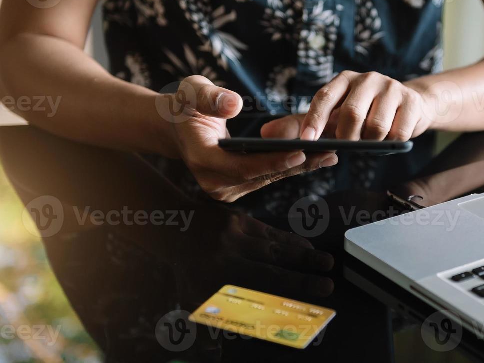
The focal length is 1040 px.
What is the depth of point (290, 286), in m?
0.739
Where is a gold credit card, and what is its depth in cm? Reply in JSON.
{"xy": [264, 317], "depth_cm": 69.8}
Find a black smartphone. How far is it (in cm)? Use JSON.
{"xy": [315, 145], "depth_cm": 77.0}
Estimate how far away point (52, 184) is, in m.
0.923
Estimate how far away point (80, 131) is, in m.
1.026
